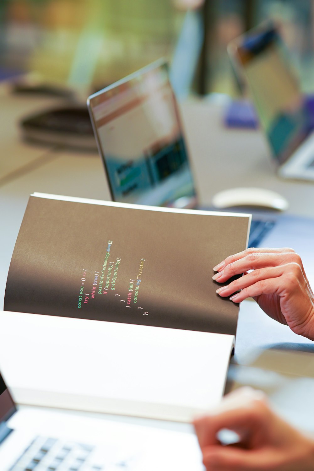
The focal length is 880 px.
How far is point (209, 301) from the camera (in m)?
0.934
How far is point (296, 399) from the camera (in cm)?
87.8
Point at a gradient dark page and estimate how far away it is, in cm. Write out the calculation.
Location: (123, 264)
Edges: (12, 258), (243, 249)
Span in the image = sqrt((243 - 12)^2 + (258 - 249)^2) = 231 px
True span ≈ 25.1 cm
Distance from the camera = focal length * true span / span in the image = 880 * 25.1 / 231 = 95.6 cm
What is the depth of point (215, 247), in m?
0.959
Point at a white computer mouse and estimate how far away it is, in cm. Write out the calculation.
Location: (250, 198)
Edges: (213, 197), (287, 200)
Span in the image = sqrt((287 - 213)^2 + (200 - 197)^2) = 74 px
True span ≈ 11.1 cm
Distance from the camera = focal length * true span / span in the image = 880 * 11.1 / 74 = 132.0 cm
